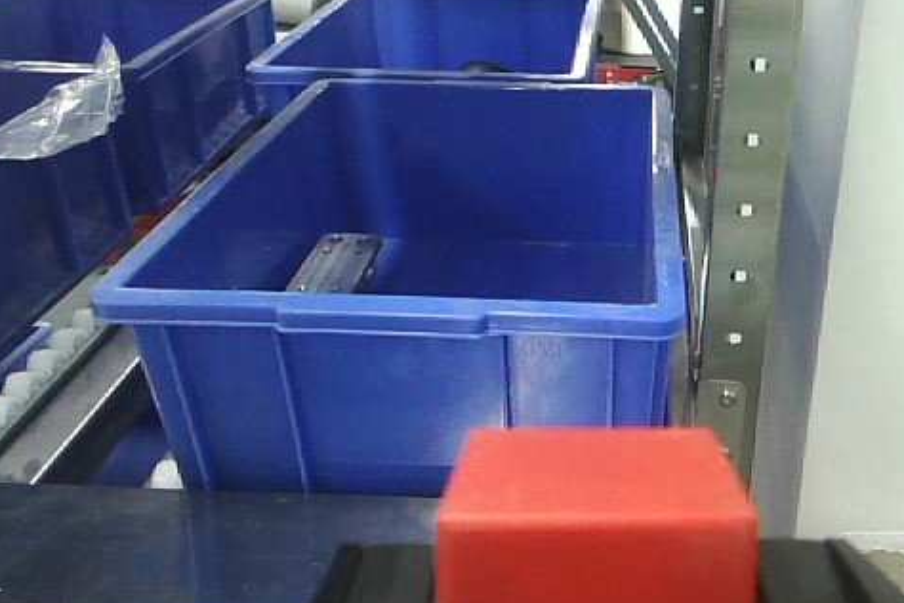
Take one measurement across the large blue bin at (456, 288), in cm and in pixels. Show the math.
Physical size ≈ 34.4 cm
Opposite edges: (102, 282), (683, 292)
Apparent size = √((683 - 102)² + (292 - 282)²) = 581 px
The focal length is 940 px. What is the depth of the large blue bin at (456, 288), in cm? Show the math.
Depth = focal length · physical size / apparent size = 940 · 34.4 / 581 = 55.7 cm
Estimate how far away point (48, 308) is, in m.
0.85
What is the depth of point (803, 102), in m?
0.80
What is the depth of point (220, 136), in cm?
113.8
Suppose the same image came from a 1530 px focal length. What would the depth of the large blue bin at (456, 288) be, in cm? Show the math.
Depth = focal length · physical size / apparent size = 1530 · 34.4 / 581 = 90.6 cm
